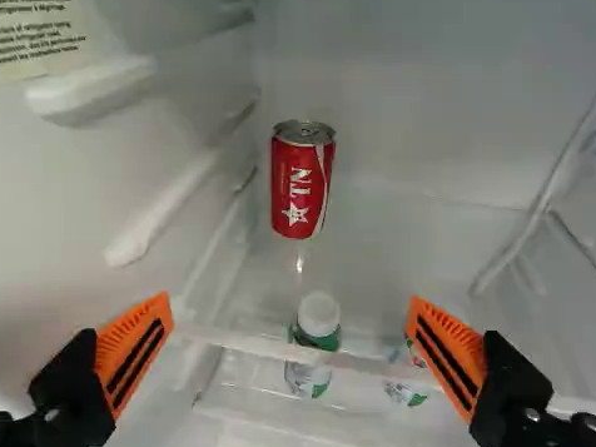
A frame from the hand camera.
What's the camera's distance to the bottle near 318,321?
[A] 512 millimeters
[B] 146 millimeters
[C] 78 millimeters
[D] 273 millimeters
[D]
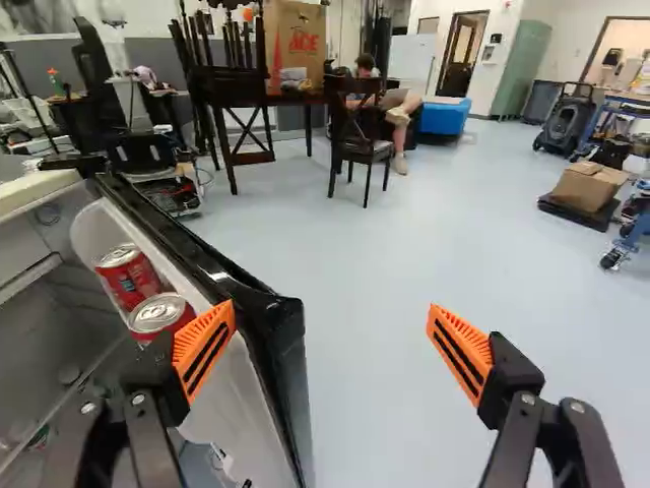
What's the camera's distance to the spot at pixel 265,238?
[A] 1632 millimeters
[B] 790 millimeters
[A]
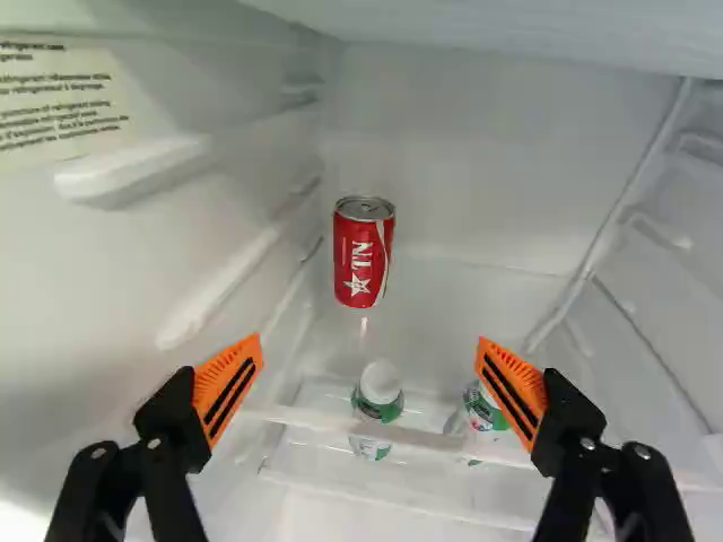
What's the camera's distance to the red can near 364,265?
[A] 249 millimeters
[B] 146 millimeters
[A]
